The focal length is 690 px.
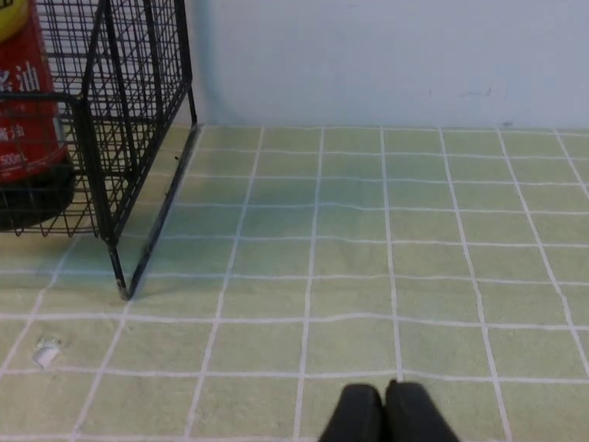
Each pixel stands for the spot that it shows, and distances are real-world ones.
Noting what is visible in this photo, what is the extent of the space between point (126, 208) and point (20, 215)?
0.06 meters

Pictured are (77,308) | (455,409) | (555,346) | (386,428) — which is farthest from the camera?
(77,308)

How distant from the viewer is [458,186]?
19.66 inches

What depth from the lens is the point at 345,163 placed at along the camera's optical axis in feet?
1.76

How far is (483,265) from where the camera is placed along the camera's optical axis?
0.42 metres

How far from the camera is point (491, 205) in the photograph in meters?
0.48

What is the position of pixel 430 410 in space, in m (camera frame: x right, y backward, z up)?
(0.020, -0.100, -0.028)

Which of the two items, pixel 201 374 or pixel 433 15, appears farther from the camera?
pixel 433 15

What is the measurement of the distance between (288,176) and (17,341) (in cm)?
22.1

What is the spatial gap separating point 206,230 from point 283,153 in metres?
0.12

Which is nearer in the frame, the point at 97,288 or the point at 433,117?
the point at 97,288

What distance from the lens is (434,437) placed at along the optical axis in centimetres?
9.2

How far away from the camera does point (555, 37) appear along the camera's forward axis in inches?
21.45

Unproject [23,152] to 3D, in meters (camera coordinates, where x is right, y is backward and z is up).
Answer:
(-0.140, -0.382, 0.035)

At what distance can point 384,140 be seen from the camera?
1.855ft

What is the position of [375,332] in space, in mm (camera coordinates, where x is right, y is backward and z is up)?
(43, -369, -60)

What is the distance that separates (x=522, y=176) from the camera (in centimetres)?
51.1

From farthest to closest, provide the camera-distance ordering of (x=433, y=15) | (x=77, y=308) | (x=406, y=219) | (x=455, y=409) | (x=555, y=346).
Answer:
1. (x=433, y=15)
2. (x=406, y=219)
3. (x=77, y=308)
4. (x=555, y=346)
5. (x=455, y=409)

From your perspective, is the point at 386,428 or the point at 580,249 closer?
the point at 386,428

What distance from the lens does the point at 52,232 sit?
44.4cm

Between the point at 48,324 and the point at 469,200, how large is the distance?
11.09 inches

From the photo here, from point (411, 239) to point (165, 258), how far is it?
0.507 feet

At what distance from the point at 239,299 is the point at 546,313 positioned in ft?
0.57
